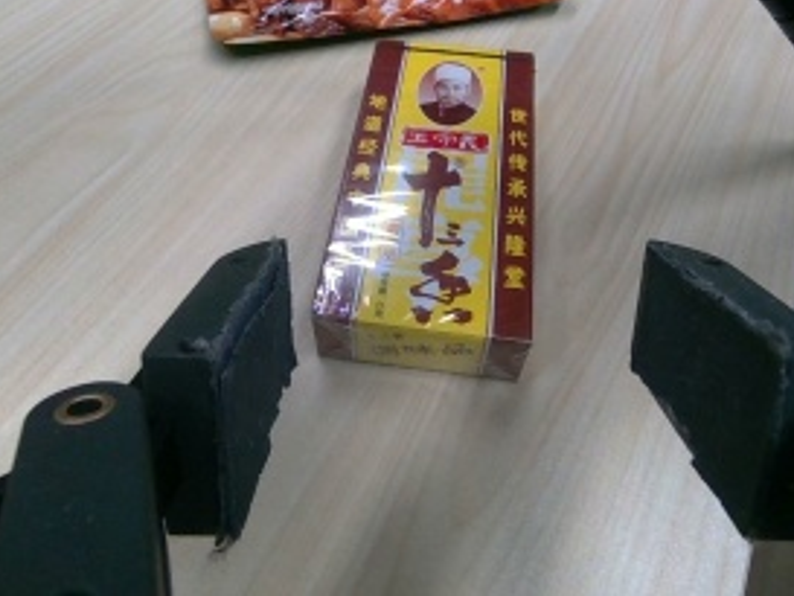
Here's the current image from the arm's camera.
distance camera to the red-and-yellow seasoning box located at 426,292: 16.9 cm
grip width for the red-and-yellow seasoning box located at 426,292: 5.6 cm
